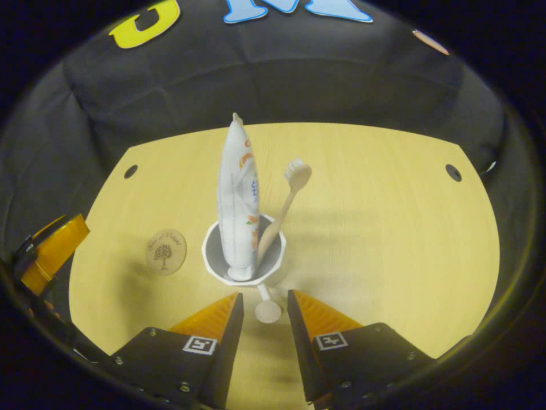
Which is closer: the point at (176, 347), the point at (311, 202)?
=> Between the point at (176, 347) and the point at (311, 202), the one that comes first in depth is the point at (176, 347).
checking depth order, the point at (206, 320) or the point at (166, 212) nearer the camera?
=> From the camera's viewpoint, the closer of the point at (206, 320) and the point at (166, 212) is the point at (206, 320).
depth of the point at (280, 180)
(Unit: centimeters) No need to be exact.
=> Seen from the camera, the point at (280, 180) lies at a depth of 32 cm.
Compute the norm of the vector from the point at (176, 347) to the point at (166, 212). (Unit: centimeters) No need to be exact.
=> The distance from the point at (176, 347) to the point at (166, 212) is 30 cm.
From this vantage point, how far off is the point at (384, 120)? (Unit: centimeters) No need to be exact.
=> The point at (384, 120) is at a depth of 41 cm.
